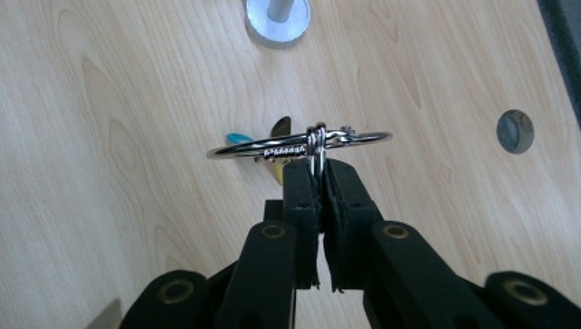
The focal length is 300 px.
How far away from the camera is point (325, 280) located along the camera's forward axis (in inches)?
10.96

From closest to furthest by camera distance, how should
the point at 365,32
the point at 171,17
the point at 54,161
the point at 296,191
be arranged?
1. the point at 296,191
2. the point at 54,161
3. the point at 171,17
4. the point at 365,32

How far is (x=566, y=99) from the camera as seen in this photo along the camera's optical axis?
33.7cm

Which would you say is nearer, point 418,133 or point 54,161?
point 54,161

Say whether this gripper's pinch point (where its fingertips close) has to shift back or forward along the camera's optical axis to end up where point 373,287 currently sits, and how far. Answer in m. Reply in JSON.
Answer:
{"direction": "back", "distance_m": 0.040}

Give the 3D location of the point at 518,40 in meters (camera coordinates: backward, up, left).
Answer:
(-0.328, 0.137, -0.254)

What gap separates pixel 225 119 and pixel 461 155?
24.3 centimetres

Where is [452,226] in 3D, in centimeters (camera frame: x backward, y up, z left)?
(-30.7, -6.5, -16.9)

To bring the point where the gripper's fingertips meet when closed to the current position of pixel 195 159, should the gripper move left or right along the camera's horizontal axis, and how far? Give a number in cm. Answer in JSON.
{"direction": "left", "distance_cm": 9.1}

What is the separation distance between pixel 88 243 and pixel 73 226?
18 millimetres

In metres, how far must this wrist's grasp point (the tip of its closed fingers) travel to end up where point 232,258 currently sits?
0.179

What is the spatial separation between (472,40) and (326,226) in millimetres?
329

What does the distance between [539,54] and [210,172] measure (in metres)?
0.380

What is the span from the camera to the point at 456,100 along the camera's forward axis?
1.024 ft

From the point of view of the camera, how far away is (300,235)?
0.078 meters

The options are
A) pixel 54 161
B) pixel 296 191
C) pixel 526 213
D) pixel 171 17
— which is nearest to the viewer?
pixel 296 191

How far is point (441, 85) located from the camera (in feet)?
1.014

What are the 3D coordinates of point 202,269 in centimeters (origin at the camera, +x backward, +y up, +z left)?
(-25.7, -9.1, 7.6)

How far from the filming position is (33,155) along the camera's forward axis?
0.235 metres

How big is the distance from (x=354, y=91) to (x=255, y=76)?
0.096 m

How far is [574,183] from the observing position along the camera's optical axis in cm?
33.6

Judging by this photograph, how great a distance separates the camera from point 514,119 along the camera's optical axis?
1.084 feet

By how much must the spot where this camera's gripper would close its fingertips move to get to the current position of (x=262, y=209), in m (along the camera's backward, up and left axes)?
(-0.156, -0.034, 0.034)

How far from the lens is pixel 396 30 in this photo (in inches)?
11.85

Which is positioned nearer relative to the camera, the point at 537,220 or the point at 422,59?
the point at 422,59

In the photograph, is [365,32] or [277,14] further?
[365,32]

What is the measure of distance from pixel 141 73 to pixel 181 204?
4.64 inches
